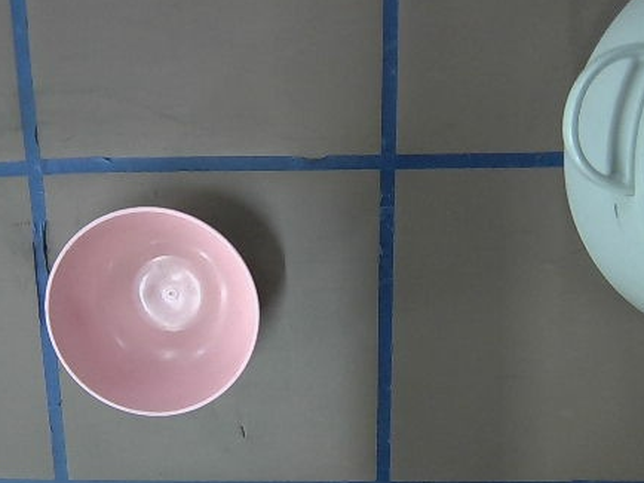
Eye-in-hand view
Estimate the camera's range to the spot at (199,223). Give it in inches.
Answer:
16.7in.
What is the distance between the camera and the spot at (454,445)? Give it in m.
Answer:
0.496m.
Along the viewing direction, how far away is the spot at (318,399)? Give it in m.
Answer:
0.491m.
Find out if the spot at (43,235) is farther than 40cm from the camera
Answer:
Yes.
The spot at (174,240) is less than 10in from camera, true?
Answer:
No.
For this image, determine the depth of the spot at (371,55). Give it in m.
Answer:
0.450m.
